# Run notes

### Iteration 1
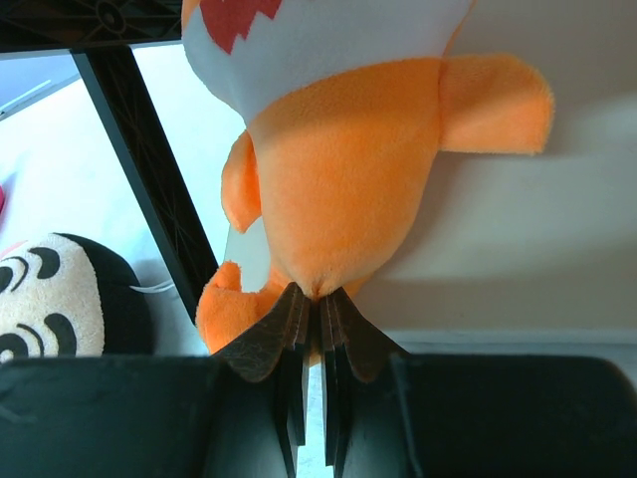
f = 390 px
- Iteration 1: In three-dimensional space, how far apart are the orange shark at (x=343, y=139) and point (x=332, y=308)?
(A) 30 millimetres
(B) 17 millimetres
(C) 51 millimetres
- (C)

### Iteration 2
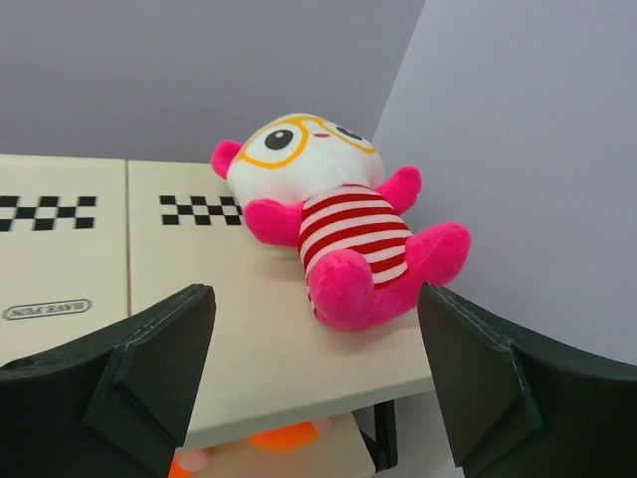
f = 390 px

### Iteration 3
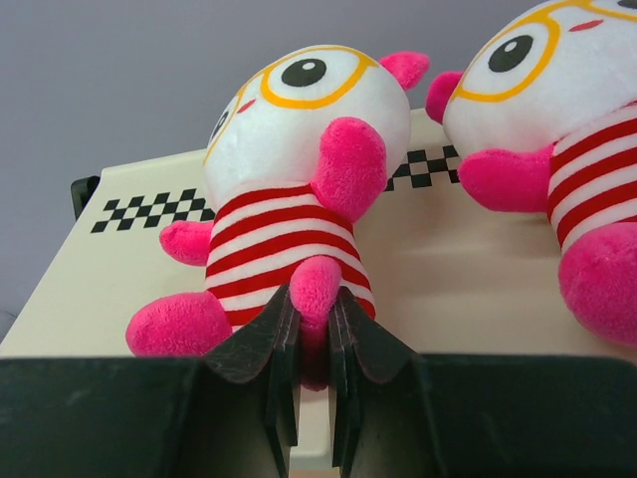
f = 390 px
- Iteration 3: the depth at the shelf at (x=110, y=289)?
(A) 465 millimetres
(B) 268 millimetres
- (B)

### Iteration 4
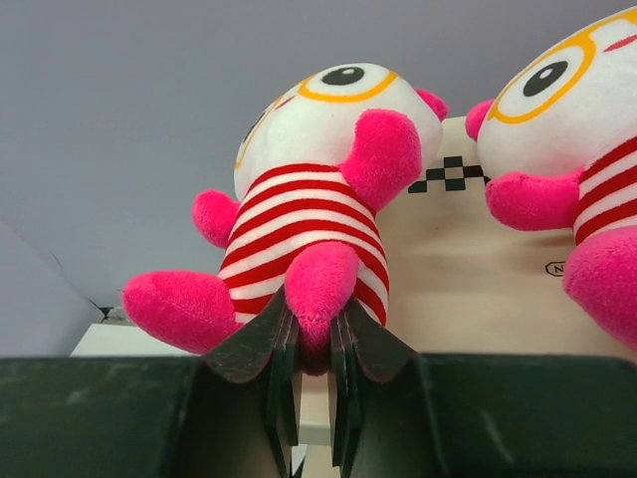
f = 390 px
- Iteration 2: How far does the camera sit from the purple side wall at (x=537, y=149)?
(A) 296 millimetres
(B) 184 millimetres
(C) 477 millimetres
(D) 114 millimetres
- (A)
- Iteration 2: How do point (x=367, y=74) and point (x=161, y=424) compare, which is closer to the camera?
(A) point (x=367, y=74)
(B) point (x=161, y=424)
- (B)
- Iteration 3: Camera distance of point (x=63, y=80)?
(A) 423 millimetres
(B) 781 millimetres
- (A)
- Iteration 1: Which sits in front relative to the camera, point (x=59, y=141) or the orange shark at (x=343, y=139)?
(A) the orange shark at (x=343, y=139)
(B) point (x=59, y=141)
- (A)
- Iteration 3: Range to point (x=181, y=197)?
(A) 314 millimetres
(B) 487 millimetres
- (A)
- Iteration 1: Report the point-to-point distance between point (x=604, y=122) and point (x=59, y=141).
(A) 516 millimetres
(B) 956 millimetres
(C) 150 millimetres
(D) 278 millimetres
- (A)
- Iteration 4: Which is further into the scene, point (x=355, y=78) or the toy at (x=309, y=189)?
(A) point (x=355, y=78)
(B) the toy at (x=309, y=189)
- (A)
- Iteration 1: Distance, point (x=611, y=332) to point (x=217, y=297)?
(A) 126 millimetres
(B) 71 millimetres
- (A)
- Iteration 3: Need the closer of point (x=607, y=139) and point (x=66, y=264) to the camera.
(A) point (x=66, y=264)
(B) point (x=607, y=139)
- (B)
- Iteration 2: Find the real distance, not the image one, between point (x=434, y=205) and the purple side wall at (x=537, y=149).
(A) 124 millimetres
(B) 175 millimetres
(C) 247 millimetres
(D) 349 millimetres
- (A)
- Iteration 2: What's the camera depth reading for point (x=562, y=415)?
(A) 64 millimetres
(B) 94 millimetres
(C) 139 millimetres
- (A)
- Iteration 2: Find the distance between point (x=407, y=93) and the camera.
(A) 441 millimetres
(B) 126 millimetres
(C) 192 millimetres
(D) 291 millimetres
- (A)
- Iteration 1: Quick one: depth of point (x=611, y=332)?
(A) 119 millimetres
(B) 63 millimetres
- (A)
